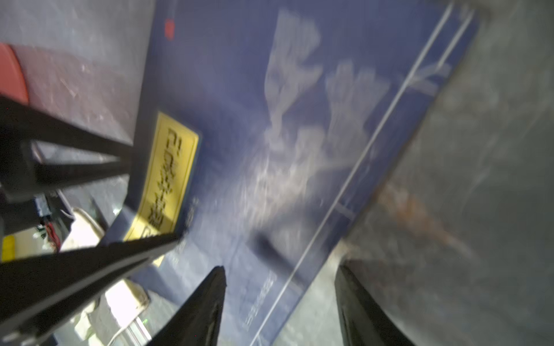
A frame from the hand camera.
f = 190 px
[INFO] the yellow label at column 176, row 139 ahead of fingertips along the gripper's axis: 0.047 m
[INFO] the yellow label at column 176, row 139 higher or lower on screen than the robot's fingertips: Higher
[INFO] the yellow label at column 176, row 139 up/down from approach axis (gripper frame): Up 0.050 m
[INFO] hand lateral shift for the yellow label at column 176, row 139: Left 0.059 m
